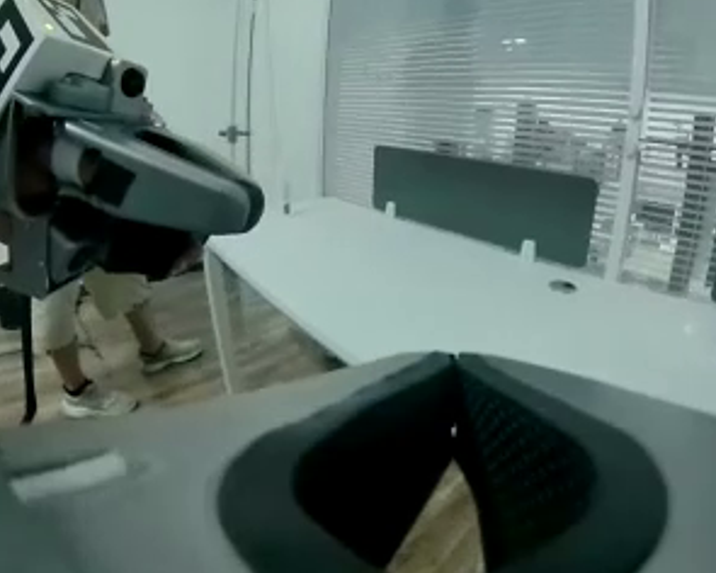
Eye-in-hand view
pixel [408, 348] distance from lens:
66.5cm
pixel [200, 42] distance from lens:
204.7cm
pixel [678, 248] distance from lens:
66.0cm
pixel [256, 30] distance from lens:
199.0cm
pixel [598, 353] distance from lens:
58.0cm
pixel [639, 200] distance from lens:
69.7cm
